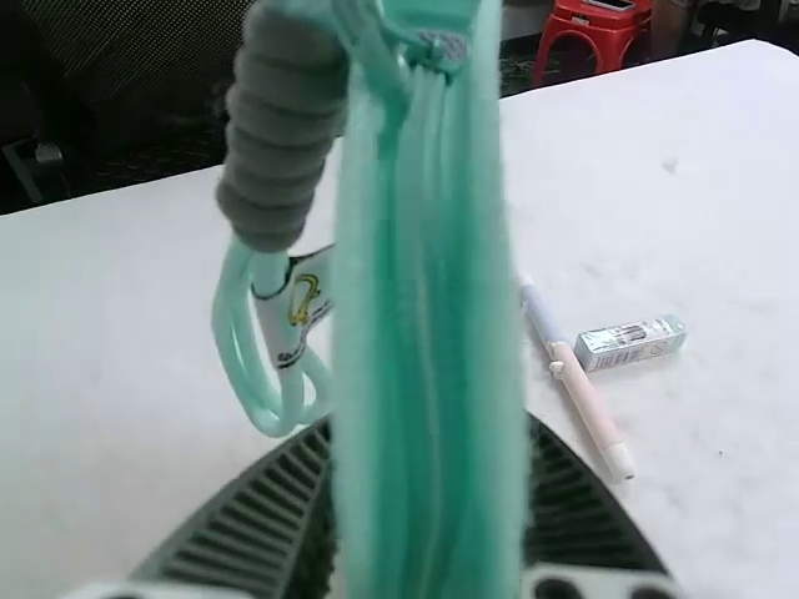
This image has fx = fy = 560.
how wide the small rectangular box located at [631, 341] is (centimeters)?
around 2.0 centimeters

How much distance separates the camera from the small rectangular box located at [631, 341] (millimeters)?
around 305 millimeters

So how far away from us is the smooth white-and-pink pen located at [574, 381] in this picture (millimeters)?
around 294 millimeters

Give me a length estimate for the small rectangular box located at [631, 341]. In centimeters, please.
around 6.1 centimeters

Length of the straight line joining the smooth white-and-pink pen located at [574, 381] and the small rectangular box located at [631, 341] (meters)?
around 0.041 meters

